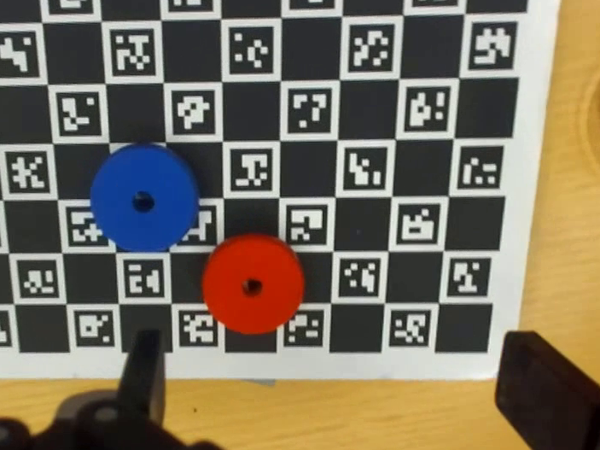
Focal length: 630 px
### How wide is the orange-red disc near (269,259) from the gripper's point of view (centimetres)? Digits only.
3.6

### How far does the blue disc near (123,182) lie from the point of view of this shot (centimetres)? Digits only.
21.5

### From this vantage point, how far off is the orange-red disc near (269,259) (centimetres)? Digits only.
22.0

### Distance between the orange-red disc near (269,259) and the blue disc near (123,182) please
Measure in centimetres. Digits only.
5.7

